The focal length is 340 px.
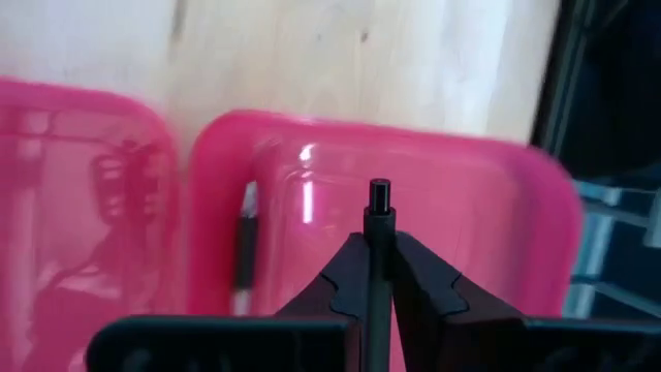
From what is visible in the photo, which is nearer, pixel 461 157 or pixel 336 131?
pixel 336 131

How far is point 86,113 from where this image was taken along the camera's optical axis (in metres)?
0.14

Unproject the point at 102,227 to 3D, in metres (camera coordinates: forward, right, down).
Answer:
(0.148, -0.103, 0.017)

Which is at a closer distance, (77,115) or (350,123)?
(77,115)

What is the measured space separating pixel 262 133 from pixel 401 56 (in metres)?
0.09

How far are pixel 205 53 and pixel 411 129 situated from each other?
12.2 centimetres

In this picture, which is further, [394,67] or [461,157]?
[461,157]

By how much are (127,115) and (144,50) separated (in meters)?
0.03

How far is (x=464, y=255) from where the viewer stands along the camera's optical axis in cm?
24.5

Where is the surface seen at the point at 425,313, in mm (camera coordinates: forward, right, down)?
(61, 17, 23)

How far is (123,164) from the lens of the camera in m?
0.15

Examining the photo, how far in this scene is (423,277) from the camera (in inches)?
2.82

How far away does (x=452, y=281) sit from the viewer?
7.0cm

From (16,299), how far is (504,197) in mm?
290

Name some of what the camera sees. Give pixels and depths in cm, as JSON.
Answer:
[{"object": "black pen", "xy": [379, 238], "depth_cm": 9.6}]

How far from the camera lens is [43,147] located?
0.14 m

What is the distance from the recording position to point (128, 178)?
14.9cm

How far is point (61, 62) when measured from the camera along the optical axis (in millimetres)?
132
